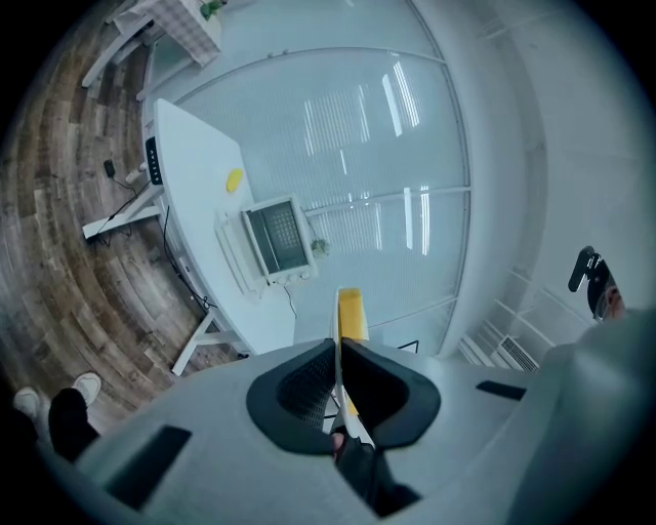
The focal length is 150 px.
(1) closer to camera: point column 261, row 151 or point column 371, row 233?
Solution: Point column 261, row 151.
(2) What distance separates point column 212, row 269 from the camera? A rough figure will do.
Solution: 43cm.
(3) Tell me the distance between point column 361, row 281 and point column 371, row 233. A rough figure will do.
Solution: 38cm.
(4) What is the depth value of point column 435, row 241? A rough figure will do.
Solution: 113cm.
